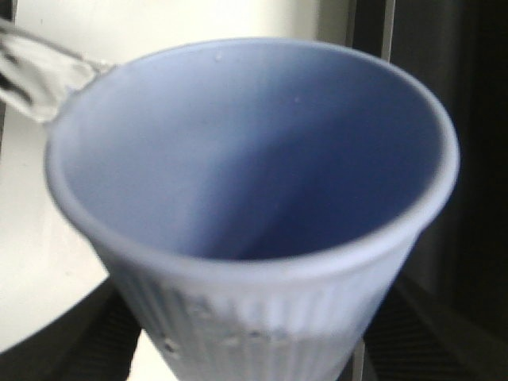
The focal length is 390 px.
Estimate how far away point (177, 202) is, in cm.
11.9
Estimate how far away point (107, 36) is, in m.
0.372
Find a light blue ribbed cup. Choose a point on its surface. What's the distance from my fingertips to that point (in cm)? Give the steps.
Where the fingertips would meet: at (259, 287), depth: about 11.7 cm
Light blue ribbed cup: at (252, 184), depth: about 13.0 cm
Forward = object depth - fingertip depth = 13.0 - 11.7 = 1.3 cm
Right of the fingertips: about -0.2 cm
Down from the fingertips: about -3.1 cm
Total distance = sqrt(forward^2 + right^2 + down^2) = sqrt(1.3^2 + (-0.2)^2 + (-3.1)^2) = 3.4 cm
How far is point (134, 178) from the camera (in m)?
0.100
